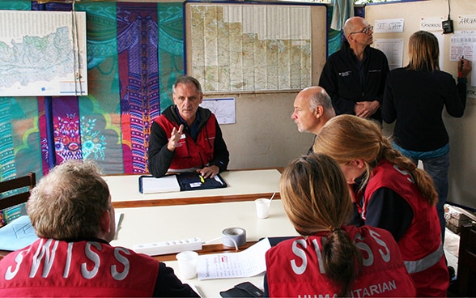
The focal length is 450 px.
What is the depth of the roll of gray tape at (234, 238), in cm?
188.5
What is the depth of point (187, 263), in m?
1.602
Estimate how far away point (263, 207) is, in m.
2.209
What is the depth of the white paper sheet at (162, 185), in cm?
274.2
